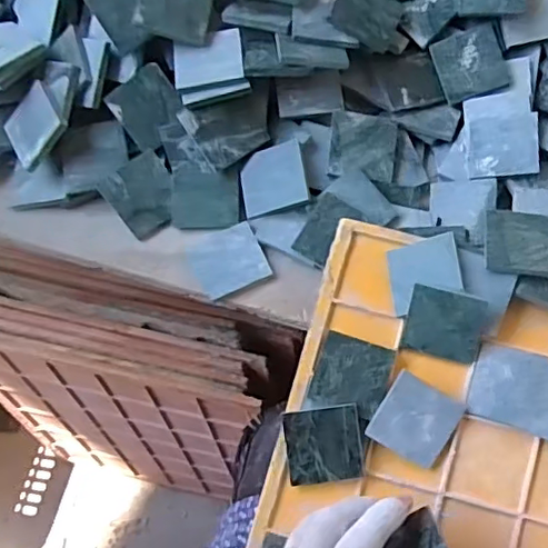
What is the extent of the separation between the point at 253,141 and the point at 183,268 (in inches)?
4.20

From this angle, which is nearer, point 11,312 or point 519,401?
point 519,401

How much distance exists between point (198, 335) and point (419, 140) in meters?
0.27

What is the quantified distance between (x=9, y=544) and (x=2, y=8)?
665 mm

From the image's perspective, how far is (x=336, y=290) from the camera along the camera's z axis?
0.43 metres

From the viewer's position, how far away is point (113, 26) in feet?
1.59

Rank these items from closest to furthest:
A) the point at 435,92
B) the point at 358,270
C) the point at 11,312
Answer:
the point at 358,270 → the point at 435,92 → the point at 11,312

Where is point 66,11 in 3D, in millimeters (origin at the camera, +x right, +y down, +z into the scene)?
(-150, -194, 524)

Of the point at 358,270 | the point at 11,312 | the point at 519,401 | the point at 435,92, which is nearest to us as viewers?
the point at 519,401

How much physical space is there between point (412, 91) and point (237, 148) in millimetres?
140

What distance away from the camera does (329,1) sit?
0.47 metres

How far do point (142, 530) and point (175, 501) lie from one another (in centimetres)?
5.5

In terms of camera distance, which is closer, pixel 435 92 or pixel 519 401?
pixel 519 401

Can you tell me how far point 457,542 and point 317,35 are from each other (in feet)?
1.20

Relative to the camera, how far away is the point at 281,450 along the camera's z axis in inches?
16.14

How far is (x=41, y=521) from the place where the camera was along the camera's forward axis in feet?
2.92

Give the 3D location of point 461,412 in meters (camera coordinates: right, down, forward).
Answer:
(0.123, 0.091, 0.384)

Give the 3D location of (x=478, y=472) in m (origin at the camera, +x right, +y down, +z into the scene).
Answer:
(0.134, 0.130, 0.381)

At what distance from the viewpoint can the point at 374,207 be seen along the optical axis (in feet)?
1.46

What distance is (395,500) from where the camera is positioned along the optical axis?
1.074ft

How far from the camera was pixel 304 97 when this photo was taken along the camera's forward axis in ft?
1.57

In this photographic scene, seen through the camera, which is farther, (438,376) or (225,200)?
(225,200)

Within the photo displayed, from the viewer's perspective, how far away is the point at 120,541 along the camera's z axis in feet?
2.83
